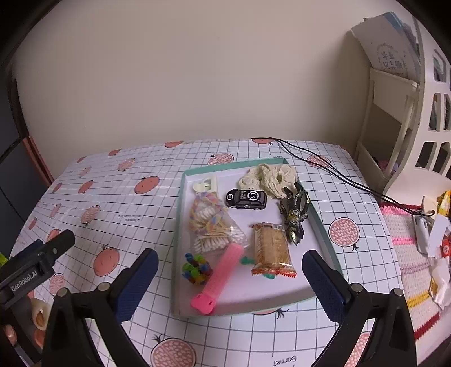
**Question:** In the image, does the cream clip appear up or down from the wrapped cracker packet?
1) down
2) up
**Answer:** 2) up

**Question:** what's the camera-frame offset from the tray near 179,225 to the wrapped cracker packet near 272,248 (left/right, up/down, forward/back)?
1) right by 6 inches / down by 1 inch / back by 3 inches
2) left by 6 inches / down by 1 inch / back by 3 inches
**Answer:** 1) right by 6 inches / down by 1 inch / back by 3 inches

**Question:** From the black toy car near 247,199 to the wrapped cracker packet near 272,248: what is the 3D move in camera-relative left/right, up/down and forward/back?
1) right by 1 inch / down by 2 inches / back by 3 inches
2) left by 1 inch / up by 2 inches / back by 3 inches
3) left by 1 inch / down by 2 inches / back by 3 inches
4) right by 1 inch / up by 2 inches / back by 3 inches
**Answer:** 1) right by 1 inch / down by 2 inches / back by 3 inches

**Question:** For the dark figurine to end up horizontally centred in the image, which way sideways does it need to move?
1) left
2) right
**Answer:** 1) left

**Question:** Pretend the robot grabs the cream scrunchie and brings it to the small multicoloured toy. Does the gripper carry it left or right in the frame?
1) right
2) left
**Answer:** 2) left

